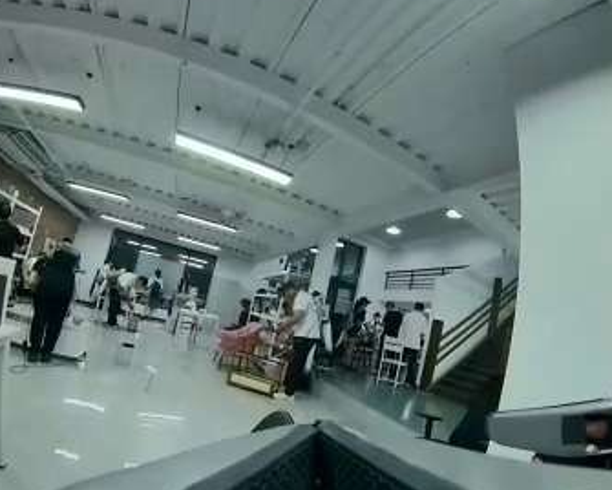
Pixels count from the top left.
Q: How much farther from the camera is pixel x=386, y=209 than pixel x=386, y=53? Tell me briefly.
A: Roughly 6.1 feet farther from the camera.
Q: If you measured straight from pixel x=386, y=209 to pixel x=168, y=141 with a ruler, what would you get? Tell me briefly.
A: Approximately 9.5 feet.
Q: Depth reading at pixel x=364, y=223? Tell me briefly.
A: Around 12.8 feet.
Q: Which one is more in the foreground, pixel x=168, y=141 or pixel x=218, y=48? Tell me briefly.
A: Pixel x=218, y=48, by the look of it.
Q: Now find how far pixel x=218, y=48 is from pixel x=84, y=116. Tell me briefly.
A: Straight line: 7.4 feet.
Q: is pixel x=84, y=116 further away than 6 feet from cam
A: Yes.
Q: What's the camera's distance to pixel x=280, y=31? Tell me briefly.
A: Approximately 5.5 feet.
